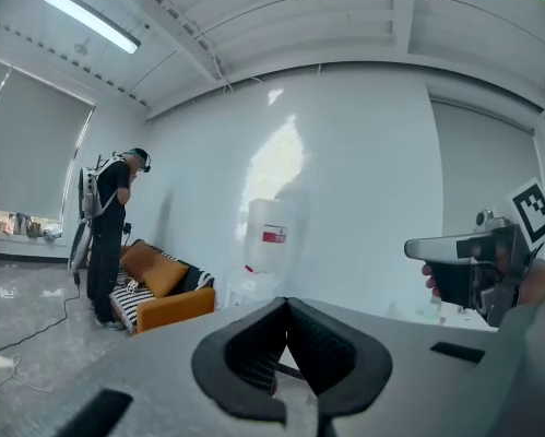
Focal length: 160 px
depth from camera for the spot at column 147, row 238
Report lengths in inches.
78.5
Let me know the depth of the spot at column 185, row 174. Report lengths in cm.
179.0
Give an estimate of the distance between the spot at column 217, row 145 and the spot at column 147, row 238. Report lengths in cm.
158.7
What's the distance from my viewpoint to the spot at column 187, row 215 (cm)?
167.4
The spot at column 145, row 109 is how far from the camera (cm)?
233.4
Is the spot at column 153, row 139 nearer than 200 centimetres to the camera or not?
No.
